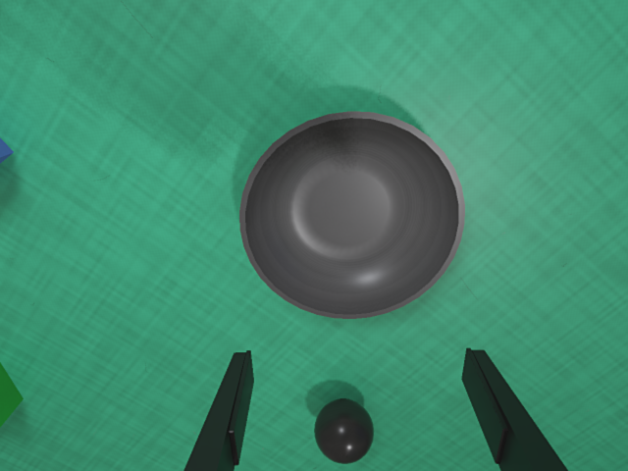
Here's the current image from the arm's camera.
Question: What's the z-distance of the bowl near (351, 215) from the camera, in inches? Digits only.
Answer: 9.6

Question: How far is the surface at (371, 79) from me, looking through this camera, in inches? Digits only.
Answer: 8.6

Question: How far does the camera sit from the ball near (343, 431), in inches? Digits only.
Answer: 10.8

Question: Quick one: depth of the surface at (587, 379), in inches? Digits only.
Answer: 11.7

